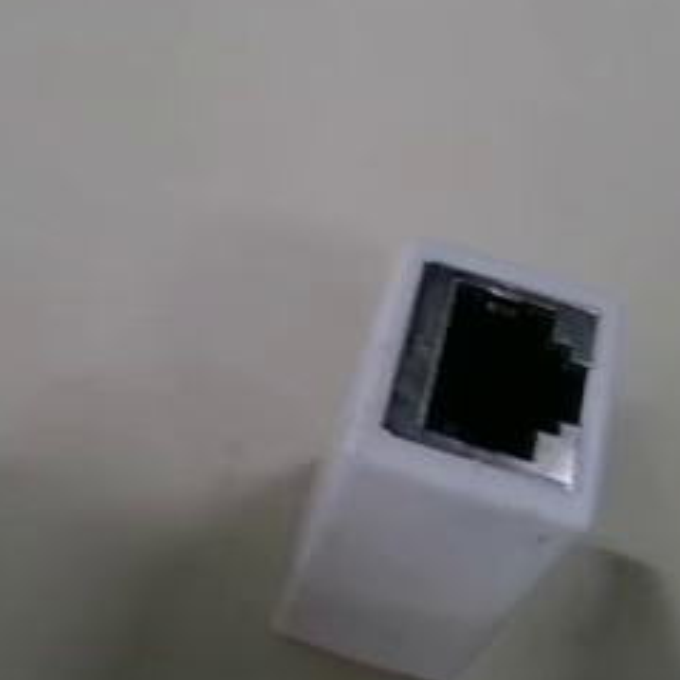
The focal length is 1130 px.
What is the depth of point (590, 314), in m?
0.090
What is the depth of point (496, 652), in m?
0.105
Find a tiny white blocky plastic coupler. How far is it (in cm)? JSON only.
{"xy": [462, 462], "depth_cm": 8.2}
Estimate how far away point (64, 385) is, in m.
0.113
